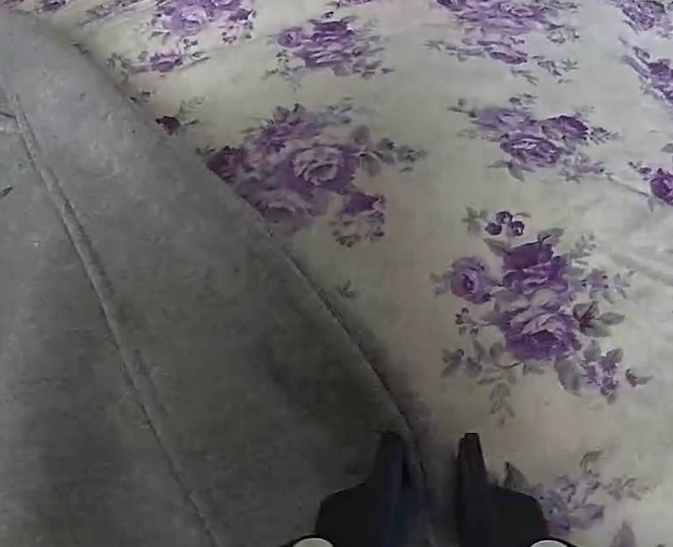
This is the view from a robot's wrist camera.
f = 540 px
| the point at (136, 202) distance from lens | 0.18 m |
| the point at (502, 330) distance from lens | 0.14 m |
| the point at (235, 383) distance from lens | 0.14 m |
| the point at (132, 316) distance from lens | 0.15 m |
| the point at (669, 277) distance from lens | 0.14 m |
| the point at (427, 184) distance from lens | 0.18 m |
